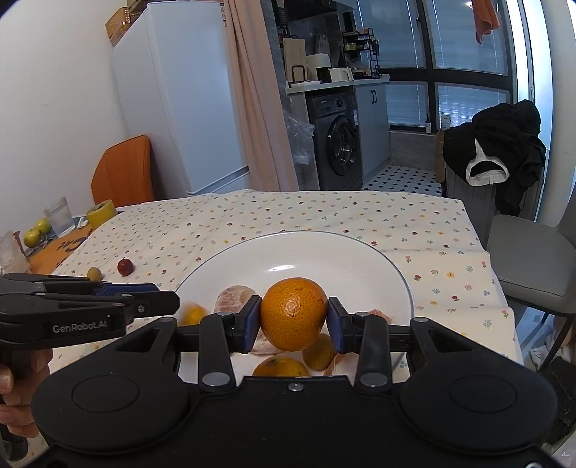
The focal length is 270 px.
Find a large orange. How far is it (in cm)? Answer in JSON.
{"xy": [295, 304], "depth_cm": 12.4}
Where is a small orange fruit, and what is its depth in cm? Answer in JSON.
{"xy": [277, 366], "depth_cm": 15.6}
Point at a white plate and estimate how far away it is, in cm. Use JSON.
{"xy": [349, 269], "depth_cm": 24.8}
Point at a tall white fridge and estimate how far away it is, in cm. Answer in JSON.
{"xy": [171, 61], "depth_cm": 78.9}
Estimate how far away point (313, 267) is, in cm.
26.8
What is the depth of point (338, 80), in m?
1.654
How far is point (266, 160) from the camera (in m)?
1.240
